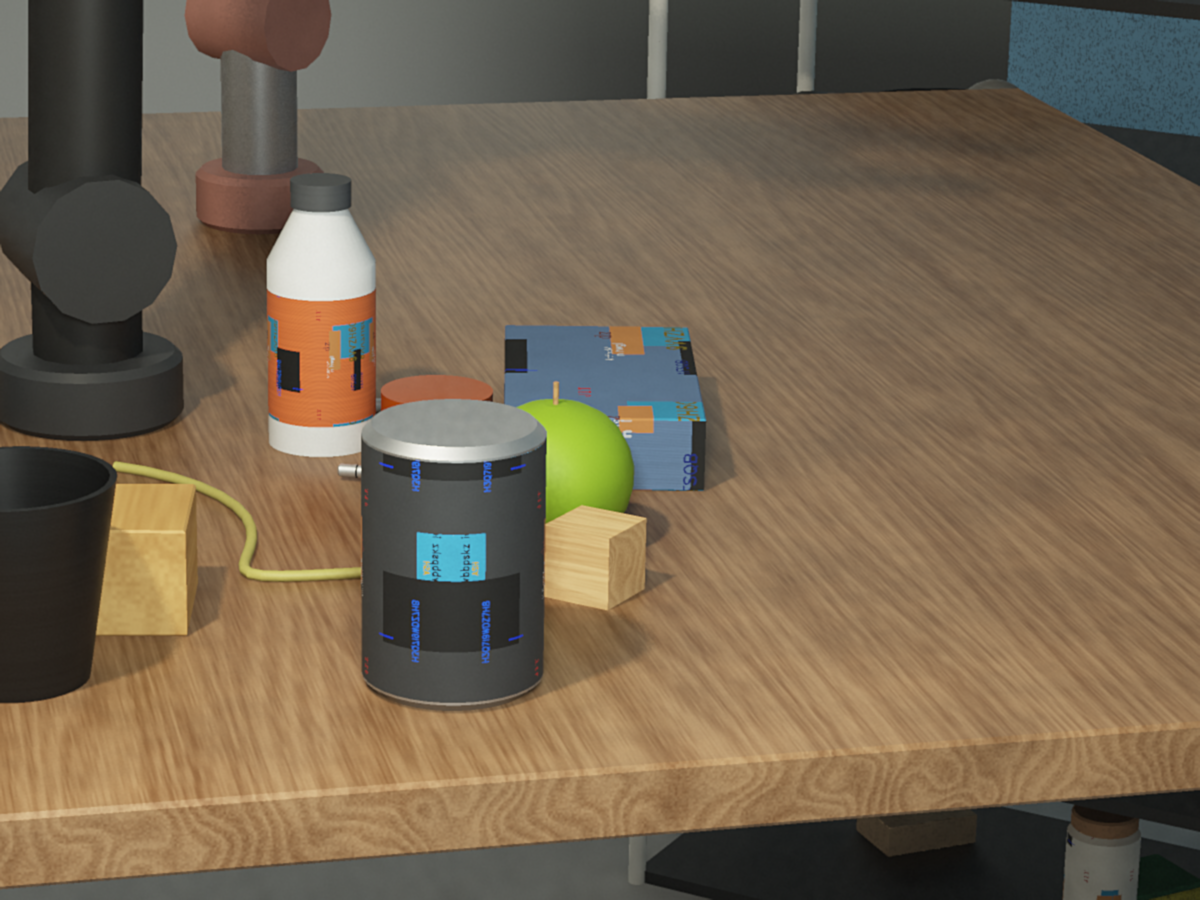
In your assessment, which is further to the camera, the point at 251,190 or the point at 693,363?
the point at 251,190

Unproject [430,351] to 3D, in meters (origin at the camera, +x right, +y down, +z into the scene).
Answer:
(-0.094, -0.054, 1.807)

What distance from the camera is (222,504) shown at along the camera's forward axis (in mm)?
1546

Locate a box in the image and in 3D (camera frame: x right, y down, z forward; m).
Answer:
(623, 388), at (0.012, -0.030, 1.615)

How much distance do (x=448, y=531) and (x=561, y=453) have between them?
18.7cm

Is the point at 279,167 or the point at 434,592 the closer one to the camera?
the point at 434,592

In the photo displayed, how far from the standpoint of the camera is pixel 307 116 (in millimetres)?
2408

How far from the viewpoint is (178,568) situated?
1.368 metres

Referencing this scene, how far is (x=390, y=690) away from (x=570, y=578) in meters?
0.143

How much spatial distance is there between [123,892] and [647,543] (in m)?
1.559

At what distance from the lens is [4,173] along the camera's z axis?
86.93 inches

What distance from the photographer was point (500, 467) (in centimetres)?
127.5

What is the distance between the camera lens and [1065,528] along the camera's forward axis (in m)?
1.536

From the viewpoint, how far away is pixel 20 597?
1282mm

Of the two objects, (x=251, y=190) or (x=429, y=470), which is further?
(x=251, y=190)

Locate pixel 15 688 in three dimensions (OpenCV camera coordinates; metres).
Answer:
(-0.232, 0.095, 1.300)

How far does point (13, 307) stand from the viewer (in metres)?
1.878

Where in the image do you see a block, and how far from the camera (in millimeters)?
[595,557], 1414 millimeters

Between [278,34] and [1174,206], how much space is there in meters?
0.610
